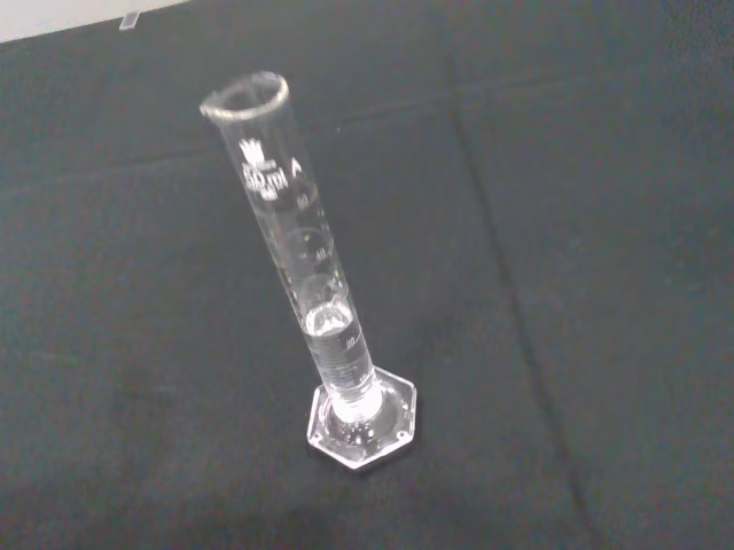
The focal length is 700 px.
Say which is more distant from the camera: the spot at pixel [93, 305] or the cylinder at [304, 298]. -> spot at pixel [93, 305]
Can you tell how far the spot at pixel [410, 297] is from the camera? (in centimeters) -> 42.7
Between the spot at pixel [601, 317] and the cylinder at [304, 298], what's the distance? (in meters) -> 0.182
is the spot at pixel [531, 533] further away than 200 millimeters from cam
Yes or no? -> yes
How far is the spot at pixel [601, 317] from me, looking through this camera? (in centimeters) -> 38.9
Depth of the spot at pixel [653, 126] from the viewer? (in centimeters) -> 50.2
